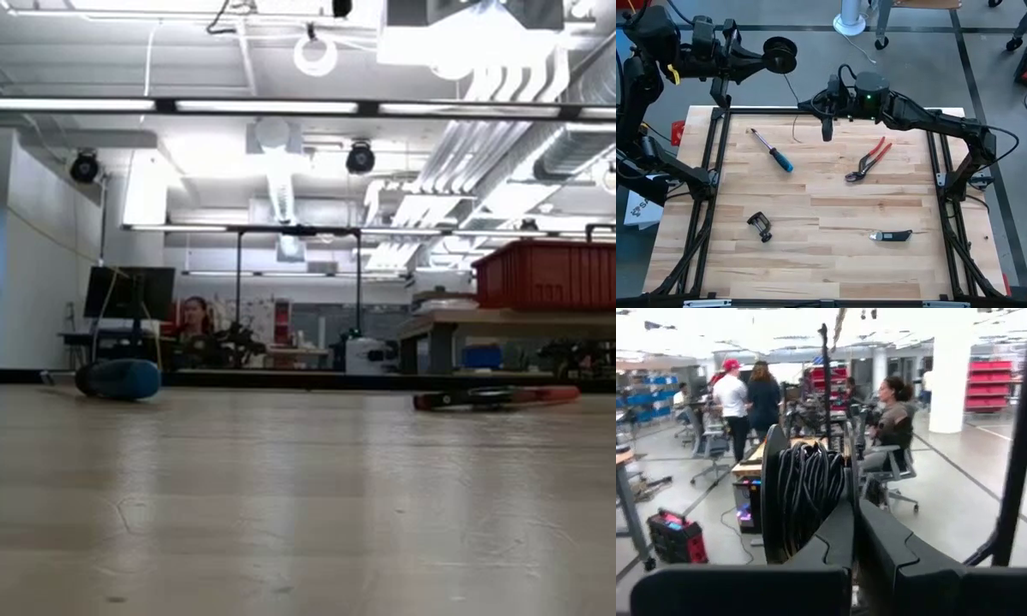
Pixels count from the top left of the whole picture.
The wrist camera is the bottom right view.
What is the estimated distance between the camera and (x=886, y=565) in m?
0.07

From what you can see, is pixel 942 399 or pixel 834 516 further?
pixel 942 399

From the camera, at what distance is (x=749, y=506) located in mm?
2548

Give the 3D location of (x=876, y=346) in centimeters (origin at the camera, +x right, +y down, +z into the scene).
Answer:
(106.9, -222.2, 531.8)

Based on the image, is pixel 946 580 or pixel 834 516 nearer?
pixel 946 580

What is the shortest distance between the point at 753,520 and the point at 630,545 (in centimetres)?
112.2

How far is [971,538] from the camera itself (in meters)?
2.45

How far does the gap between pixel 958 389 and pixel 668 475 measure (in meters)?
5.07

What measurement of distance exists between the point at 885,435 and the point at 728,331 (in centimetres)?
406.8

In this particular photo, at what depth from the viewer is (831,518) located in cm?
8.6

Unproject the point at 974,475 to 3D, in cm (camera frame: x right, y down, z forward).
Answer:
(206.2, 17.8, 365.6)

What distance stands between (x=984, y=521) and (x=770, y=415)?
2.65m

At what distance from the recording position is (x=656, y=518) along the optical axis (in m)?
2.23

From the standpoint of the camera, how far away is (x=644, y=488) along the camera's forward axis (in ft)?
11.84

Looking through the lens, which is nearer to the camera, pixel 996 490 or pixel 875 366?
pixel 996 490

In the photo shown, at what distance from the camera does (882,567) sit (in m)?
0.07

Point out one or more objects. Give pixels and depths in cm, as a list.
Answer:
- reel [803,493]: 11.4 cm

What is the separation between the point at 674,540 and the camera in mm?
2117
